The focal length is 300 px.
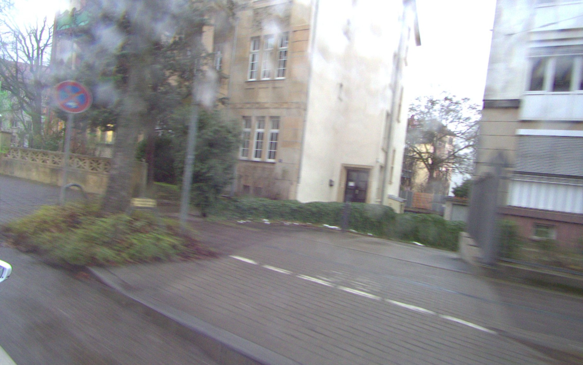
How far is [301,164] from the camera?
14716 mm

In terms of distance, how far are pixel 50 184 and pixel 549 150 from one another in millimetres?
19456

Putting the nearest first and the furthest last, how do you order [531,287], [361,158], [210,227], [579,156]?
1. [531,287]
2. [210,227]
3. [579,156]
4. [361,158]

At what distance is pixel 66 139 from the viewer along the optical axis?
63.6 ft

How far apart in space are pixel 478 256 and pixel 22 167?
18449mm

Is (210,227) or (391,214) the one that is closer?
(210,227)

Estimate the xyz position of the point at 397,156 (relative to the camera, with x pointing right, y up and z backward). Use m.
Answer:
(7.79, 2.48, -22.42)

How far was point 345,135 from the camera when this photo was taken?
19498 mm

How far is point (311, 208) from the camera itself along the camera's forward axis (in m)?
11.4

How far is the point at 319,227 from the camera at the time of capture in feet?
35.6

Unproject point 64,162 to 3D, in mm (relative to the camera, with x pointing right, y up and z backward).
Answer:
(-9585, 1153, -12595)

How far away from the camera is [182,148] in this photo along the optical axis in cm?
885

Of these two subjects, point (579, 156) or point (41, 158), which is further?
point (41, 158)

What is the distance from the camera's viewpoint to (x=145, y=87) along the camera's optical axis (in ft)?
18.4

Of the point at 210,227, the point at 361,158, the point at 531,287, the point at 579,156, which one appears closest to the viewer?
the point at 531,287

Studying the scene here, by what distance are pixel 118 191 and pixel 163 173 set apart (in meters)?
9.82

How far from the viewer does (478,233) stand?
25.6 ft

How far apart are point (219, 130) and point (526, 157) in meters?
10.5

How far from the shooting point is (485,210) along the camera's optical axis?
711 centimetres

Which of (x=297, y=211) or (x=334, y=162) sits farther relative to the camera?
(x=334, y=162)

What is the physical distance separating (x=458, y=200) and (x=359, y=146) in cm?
1136

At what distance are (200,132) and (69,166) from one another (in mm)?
7683

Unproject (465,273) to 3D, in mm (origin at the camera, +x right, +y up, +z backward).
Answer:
(3422, -1578, -5944)
